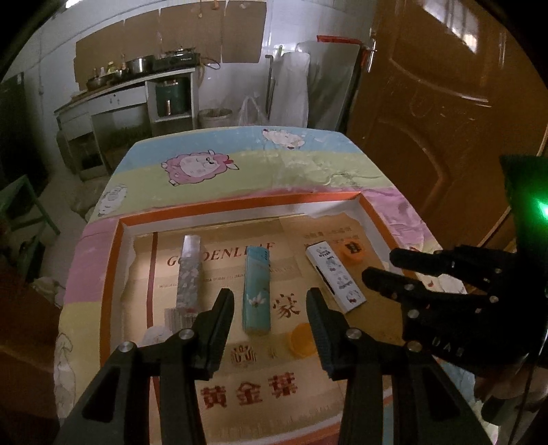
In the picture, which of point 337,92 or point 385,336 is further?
point 337,92

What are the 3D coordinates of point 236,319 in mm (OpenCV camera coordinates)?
(-30, 69, 171)

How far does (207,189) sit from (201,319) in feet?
0.76

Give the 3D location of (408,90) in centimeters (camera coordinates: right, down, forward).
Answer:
(48.3, -52.5, 47.9)

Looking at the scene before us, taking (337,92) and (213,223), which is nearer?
(213,223)

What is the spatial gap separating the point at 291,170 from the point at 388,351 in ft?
1.02

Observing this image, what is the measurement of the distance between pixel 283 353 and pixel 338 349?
10.2 centimetres

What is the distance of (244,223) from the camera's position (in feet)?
0.80

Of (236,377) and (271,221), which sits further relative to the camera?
(271,221)

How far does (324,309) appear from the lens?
9.6 cm

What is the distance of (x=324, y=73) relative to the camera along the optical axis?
1141 millimetres

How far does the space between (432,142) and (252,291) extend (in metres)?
0.68

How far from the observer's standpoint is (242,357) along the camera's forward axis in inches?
5.95

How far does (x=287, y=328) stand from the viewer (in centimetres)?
17.0

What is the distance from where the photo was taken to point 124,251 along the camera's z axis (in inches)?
7.43

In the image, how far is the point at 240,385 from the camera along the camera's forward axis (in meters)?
0.14

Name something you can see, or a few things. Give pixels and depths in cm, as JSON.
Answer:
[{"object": "orange-rimmed tray", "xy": [115, 274], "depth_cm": 16.3}]

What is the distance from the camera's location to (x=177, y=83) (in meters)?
1.07
